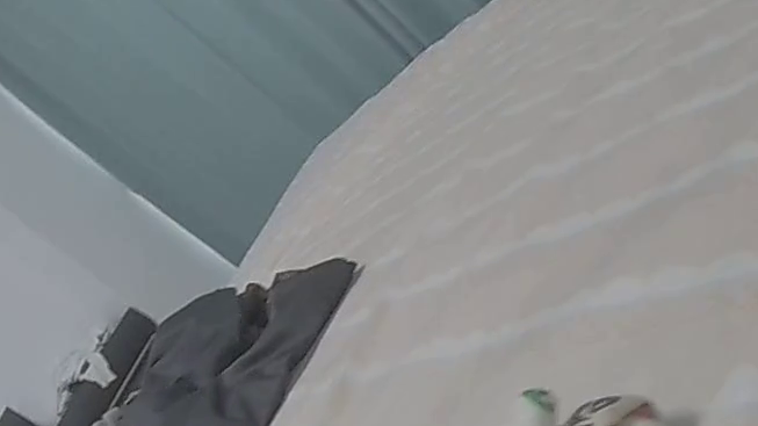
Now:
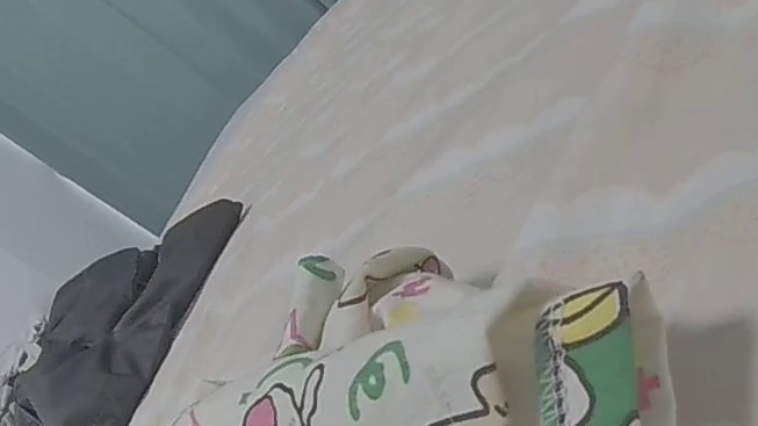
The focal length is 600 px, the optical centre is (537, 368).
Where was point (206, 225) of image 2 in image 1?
[321, 282]
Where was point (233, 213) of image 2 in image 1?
[347, 271]
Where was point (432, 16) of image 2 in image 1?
[556, 105]
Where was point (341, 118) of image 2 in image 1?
[467, 196]
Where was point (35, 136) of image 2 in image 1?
[110, 152]
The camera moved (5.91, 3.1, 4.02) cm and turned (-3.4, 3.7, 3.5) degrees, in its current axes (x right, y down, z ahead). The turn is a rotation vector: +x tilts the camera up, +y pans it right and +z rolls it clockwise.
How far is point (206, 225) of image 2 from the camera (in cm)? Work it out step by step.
In image 1: (321, 282)
Lens distortion: too large to triangulate
Depth by eye ~ 54.2 cm
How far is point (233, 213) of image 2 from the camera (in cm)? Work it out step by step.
In image 1: (347, 271)
Lens distortion: too large to triangulate
Depth by eye ~ 55.7 cm
